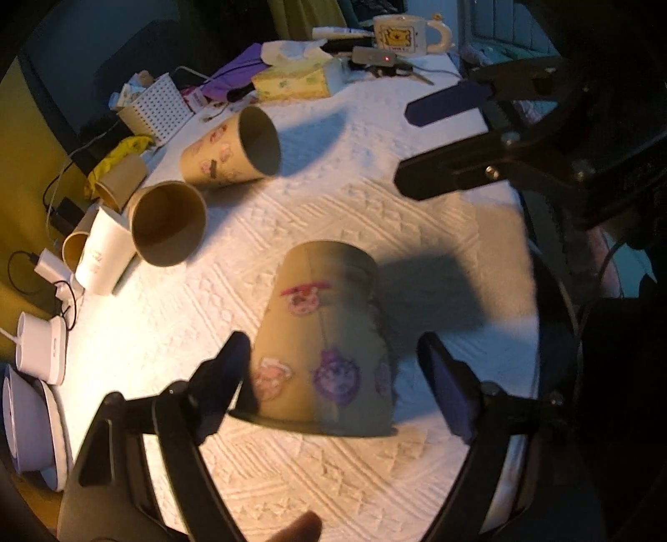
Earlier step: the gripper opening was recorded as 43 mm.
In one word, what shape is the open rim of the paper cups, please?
Round
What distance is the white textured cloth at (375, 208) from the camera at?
186 millimeters
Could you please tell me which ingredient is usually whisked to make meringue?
Egg whites, with sugar
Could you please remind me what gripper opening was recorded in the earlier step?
The recorded gripper opening was 43 mm.
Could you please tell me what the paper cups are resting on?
A white textured cloth
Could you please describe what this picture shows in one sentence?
Black gripper jaws are around an upside-down paper cup on a table with a white textured cloth, with more cups and household items further back.
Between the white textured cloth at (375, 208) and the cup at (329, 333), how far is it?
124 millimeters
